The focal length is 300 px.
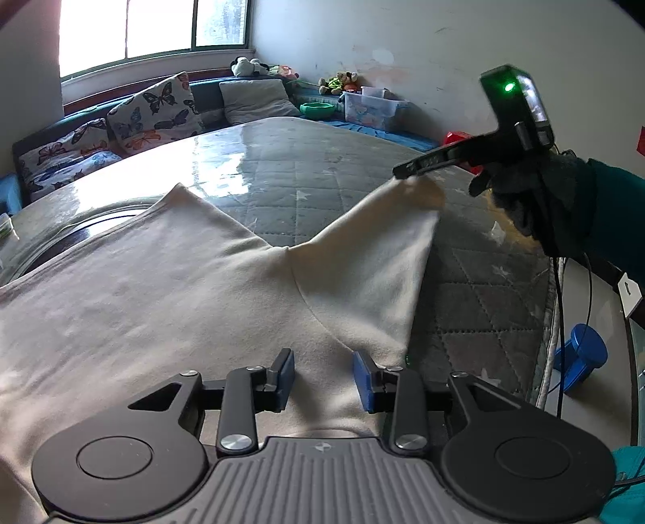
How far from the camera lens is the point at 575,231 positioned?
0.689 ft

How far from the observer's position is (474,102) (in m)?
1.61

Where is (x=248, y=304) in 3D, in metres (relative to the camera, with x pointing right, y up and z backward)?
(-0.052, -0.016, -0.205)

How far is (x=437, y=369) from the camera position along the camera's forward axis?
18.1cm

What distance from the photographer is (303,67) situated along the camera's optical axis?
2304 millimetres

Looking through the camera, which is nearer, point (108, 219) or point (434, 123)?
point (108, 219)

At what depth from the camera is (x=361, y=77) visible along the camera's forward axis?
6.689 ft

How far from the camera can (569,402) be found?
0.86m

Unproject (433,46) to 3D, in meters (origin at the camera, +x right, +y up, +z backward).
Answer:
(0.790, 1.694, -1.546)

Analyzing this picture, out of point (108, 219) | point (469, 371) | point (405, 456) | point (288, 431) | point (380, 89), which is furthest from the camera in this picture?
point (380, 89)

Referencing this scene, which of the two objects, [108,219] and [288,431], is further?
[108,219]

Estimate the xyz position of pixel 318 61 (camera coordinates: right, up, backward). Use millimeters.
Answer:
(-48, 2008, -2180)

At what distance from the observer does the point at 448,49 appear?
1.50 metres

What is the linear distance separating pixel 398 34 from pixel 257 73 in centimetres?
120.9

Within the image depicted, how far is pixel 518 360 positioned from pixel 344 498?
0.20 meters

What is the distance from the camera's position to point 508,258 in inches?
11.44

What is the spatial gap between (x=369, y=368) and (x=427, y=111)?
7.602ft

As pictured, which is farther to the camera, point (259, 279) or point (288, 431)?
point (259, 279)

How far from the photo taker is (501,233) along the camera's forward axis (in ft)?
1.10

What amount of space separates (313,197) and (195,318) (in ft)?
0.69

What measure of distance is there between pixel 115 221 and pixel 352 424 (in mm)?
332

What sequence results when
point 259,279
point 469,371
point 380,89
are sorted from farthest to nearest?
point 380,89 → point 259,279 → point 469,371

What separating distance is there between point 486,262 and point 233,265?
0.25 meters
